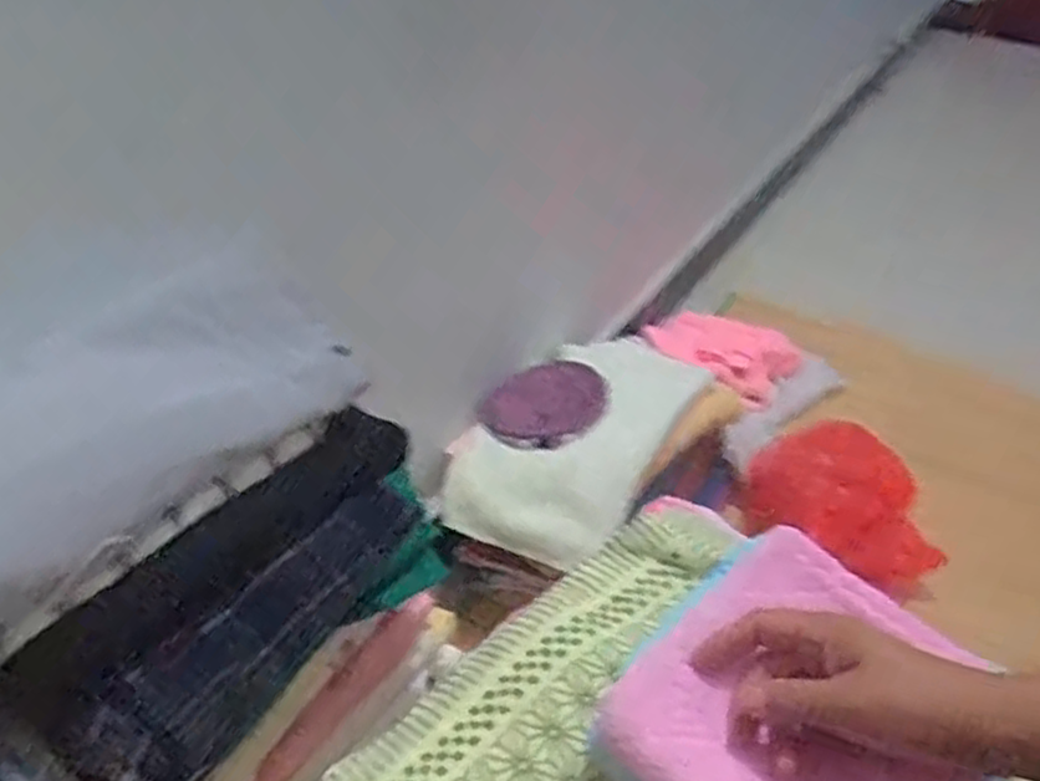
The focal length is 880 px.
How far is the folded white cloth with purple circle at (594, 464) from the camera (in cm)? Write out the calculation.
Opposite edges: (625, 338), (495, 547)
Actual size ≈ 27.1 cm
Size in pixels = √((625 - 495)² + (547 - 338)²) = 246 px
Depth = focal length × actual size / size in pixels = 880 × 27.1 / 246 = 96.9 cm
